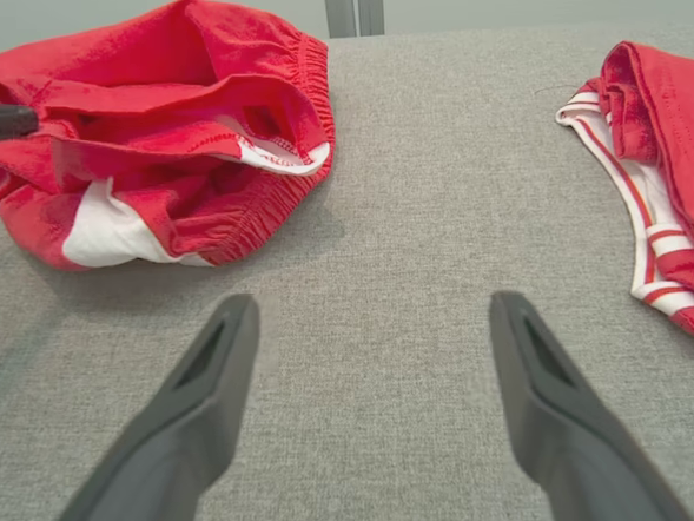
Find the distance between the spot at 133,330 and the camera. (in cm) Answer in a sentence.
Answer: The distance from the camera to the spot at 133,330 is 24.3 cm.
Pick the farther one: the spot at 351,467 or the spot at 149,291. Answer in a sentence.
Answer: Checking the spot at 351,467 against the spot at 149,291, the farther from the camera turns out to be the spot at 149,291.
What's the z-distance of the spot at 289,231 from the camera in cm? Answer in a sentence.
Answer: The spot at 289,231 has a depth from the camera of 27.6 cm.
Which of the spot at 50,228 and the spot at 510,364 is at the front, depth-wise? Answer in a sentence.
Answer: Weighing the spot at 50,228 against the spot at 510,364 for camera distance, the nearer is the spot at 510,364.
At what distance from the camera does the spot at 316,483 appear in cm? Answer in a sentence.
Answer: The range from the camera to the spot at 316,483 is 19.6 cm.
What's the as-the-crow-flies distance from the spot at 50,228 to the spot at 133,330 in cm? Answer in a sentence.
Answer: The distance separating the spot at 50,228 and the spot at 133,330 is roughly 6.0 cm.
